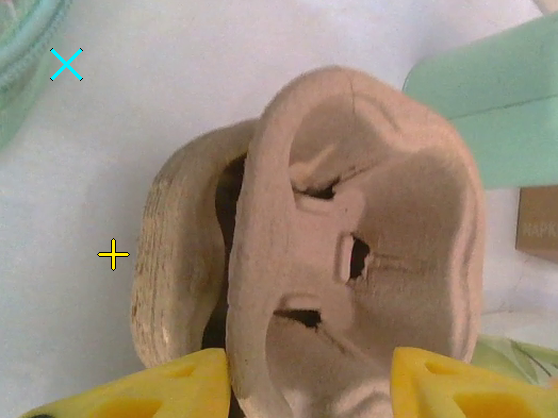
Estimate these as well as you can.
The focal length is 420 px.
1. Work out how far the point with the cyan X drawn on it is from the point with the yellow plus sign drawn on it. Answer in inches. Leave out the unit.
3.2
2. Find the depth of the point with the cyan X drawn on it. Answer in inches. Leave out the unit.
7.0
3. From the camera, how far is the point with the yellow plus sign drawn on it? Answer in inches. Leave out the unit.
7.3
